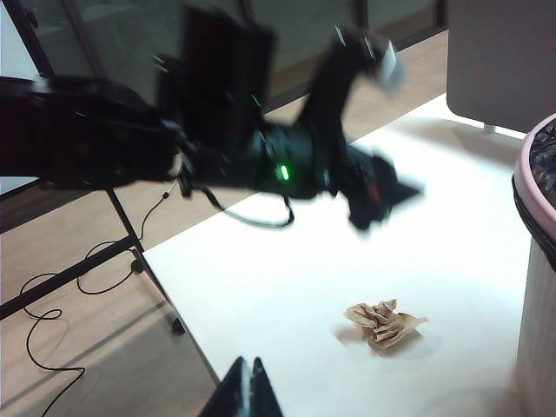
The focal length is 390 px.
Tell which is farther away: the surface at 89,188 or the surface at 100,211.
1: the surface at 100,211
2: the surface at 89,188
1
The surface at 6,404 — depth?
1: 4.6 feet
2: 3.1 feet
1
Between the surface at 323,335 and the surface at 173,211, what's closest to the camera?
1: the surface at 323,335
2: the surface at 173,211
1
Does the camera see the surface at 143,66 from a shorter distance than the surface at 472,36?
1: No
2: Yes
1
What is the Euclidean distance between the surface at 100,211 and the surface at 143,66?
1: 17.8 feet
2: 5.7 feet
3: 10.1 feet
4: 3.2 feet
4
Any idea how far the surface at 6,404 is from the surface at 323,335?
1: 2.3 feet
2: 4.9 feet
2
How much is the distance from the surface at 173,211 to the surface at 472,36?
1: 4.1 feet
2: 6.0 feet
2
